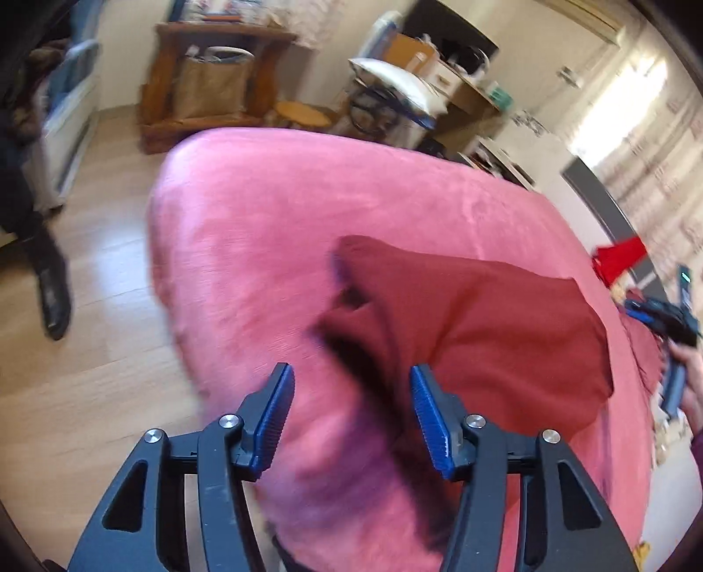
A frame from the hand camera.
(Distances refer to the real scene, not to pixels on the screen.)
Question: Judging from the image, how far is the spot at pixel (144, 177) from the spot at pixel (200, 278)?
Answer: Roughly 94.0 cm.

Question: distance camera the spot at pixel (313, 400)
Answer: 12.6 cm or so.

Question: Report the point-to-point distance between the spot at pixel (369, 396) and the spot at pixel (367, 152).
Answer: Just about 29.7 cm.

Question: How far is the spot at pixel (200, 278) from me, looking through this camera?
Answer: Depth: 14.5 cm.

Question: How far are the spot at pixel (313, 400) and the spot at pixel (131, 408) from each other?
Answer: Roughly 53.7 cm in a straight line.

Question: So how far away from us is the spot at pixel (131, 408) in this picture?
Answer: Somewhere near 38.3 cm.

Question: Say the depth of the spot at pixel (144, 177).
Answer: I'd say 68.1 cm.

Question: Looking at this photo, would you say the spot at pixel (447, 439) is nearer to the camera than the spot at pixel (369, 396)?
Answer: yes

